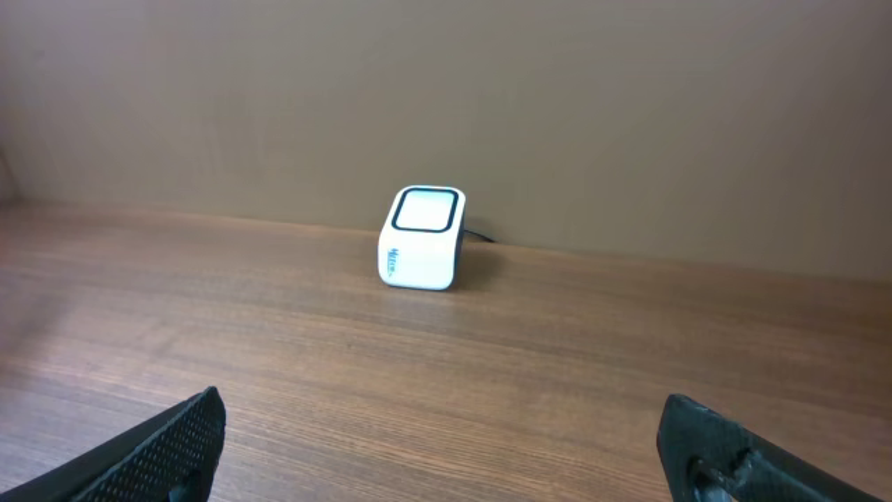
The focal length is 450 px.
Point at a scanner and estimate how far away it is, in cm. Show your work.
Location: (421, 237)
Edges: (381, 233), (462, 241)
Span in pixels = sqrt((462 - 381)^2 + (241 - 233)^2) = 81 px
Physical span ≈ 9.3 cm
Distance = focal length * physical span / span in pixels = 450 * 9.3 / 81 = 51.7 cm
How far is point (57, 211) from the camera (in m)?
0.79
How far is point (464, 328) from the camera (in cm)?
45.7
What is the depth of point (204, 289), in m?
0.53
